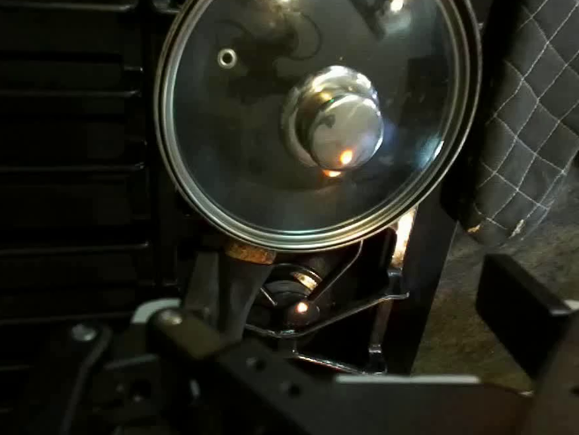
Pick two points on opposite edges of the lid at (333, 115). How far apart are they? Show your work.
Real size ~ 19.8 cm
Opposite edges: (156, 115), (470, 115)
Size in the image = 470 - 156 = 314 px
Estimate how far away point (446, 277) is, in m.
0.53
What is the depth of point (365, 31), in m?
0.29
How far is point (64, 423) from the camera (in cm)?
8.2
